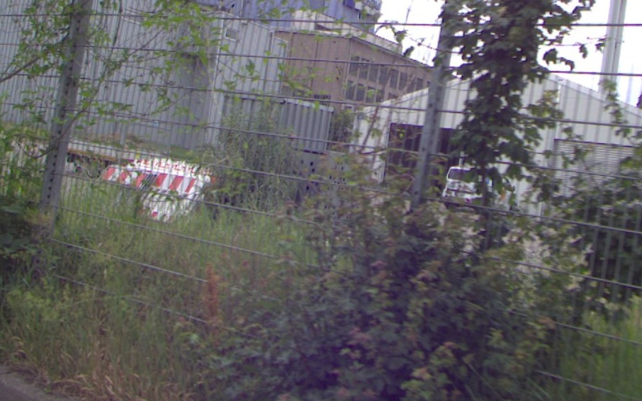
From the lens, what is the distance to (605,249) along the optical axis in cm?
286

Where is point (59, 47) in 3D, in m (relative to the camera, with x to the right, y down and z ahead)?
(-1.68, -0.95, 4.50)

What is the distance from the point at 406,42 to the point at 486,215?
910 mm

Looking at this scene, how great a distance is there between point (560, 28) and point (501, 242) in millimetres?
960

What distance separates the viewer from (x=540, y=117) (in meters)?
3.08

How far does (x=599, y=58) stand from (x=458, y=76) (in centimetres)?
60

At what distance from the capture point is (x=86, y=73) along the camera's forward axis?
14.4 feet

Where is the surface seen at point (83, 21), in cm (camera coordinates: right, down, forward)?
(-151, -110, 443)

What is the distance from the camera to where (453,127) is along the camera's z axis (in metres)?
3.18

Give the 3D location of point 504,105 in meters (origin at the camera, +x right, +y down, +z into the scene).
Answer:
(0.82, -0.41, 3.08)

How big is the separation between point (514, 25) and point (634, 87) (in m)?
0.54

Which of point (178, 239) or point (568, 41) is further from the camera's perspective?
point (178, 239)

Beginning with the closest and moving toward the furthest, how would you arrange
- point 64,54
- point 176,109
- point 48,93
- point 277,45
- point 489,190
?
point 489,190
point 277,45
point 176,109
point 48,93
point 64,54

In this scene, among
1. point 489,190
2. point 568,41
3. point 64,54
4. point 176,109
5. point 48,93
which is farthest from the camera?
point 64,54

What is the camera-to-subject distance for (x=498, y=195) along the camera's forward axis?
318 centimetres

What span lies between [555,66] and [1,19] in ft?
12.7

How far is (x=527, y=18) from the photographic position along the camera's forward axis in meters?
2.83

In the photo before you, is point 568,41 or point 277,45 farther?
point 277,45

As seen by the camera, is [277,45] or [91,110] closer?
[277,45]

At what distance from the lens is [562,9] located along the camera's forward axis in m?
2.95

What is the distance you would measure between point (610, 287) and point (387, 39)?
139cm

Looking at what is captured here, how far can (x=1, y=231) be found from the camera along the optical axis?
4490 millimetres

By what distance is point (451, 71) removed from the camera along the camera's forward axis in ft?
10.6
